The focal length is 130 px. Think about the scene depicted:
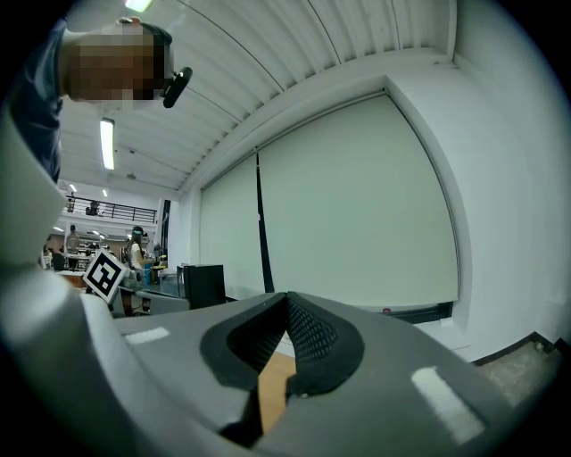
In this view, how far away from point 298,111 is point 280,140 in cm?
41.1

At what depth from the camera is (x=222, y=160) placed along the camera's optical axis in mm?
1837

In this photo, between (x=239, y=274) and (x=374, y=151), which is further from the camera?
(x=239, y=274)

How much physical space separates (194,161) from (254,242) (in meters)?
2.042

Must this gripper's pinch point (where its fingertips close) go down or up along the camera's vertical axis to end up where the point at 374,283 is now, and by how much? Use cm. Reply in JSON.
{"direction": "down", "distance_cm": 38.8}

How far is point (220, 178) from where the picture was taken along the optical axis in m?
2.123

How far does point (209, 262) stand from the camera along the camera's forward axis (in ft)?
6.992

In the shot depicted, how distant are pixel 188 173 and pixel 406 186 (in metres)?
3.518

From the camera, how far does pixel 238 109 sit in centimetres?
131.4

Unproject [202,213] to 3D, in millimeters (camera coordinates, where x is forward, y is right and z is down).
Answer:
(2387, -1674, -217)

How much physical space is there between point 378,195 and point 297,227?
0.751 meters

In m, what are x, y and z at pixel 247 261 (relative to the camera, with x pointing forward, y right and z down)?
(1.596, -0.498, 0.464)

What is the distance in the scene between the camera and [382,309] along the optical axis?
1019 millimetres

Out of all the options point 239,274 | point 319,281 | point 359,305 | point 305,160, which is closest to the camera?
point 359,305

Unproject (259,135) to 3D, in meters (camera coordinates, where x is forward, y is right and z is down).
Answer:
(1.471, -0.355, -1.118)

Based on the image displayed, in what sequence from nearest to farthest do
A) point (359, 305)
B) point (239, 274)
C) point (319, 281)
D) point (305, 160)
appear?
1. point (359, 305)
2. point (319, 281)
3. point (305, 160)
4. point (239, 274)

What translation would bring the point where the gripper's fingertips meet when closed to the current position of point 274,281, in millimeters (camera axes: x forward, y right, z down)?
(1284, -138, 568)

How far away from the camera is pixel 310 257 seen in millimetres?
1178

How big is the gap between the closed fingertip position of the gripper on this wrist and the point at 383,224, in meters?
1.030

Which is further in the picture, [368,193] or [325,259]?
[325,259]

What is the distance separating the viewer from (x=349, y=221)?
3.304ft

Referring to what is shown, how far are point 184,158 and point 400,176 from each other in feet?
10.115

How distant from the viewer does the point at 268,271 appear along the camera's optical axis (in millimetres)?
1483

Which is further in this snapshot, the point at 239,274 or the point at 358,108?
the point at 239,274

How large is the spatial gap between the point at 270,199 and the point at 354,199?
0.886 m

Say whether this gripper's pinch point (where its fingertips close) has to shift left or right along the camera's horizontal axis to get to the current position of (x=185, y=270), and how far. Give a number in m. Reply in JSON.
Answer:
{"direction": "left", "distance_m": 0.899}

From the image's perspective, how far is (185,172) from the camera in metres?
2.347
